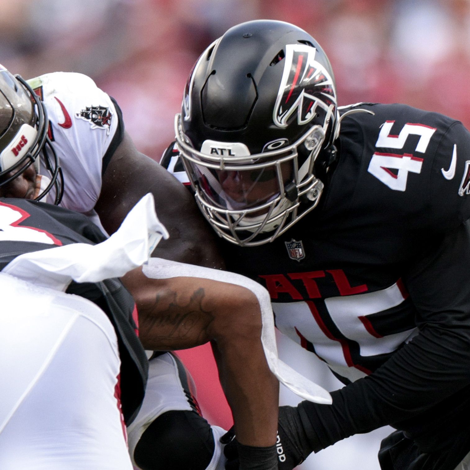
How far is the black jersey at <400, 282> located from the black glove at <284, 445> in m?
0.29
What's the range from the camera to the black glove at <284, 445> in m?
1.55
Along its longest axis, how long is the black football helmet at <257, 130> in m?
0.31
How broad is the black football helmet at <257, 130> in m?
0.21
